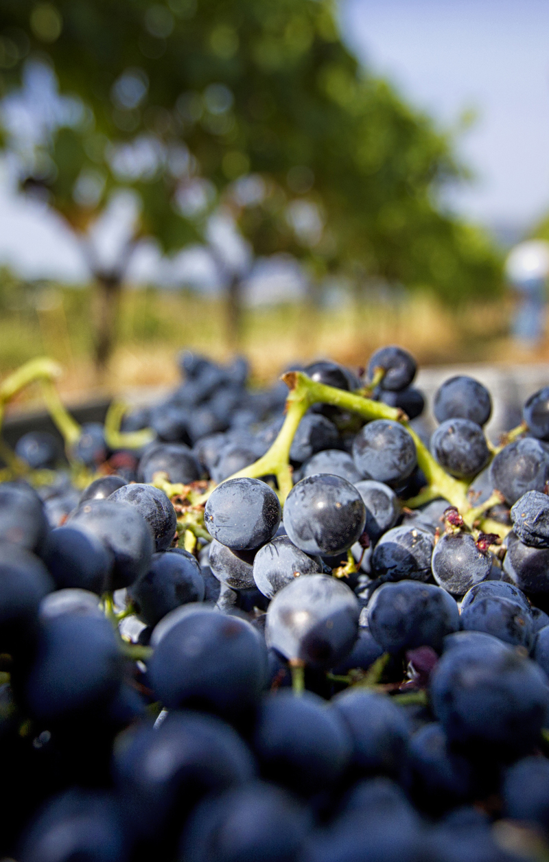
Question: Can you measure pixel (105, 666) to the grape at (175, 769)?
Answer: It's about 1.5 cm.

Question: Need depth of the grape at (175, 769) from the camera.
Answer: Close to 7.9 cm.

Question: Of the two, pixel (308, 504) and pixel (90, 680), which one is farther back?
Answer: Pixel (308, 504), by depth.

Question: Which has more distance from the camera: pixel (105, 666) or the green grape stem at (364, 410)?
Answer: the green grape stem at (364, 410)

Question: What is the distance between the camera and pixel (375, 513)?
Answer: I'd say 13.4 cm.

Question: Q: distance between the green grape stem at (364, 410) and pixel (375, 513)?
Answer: That's roughly 2.3 cm.

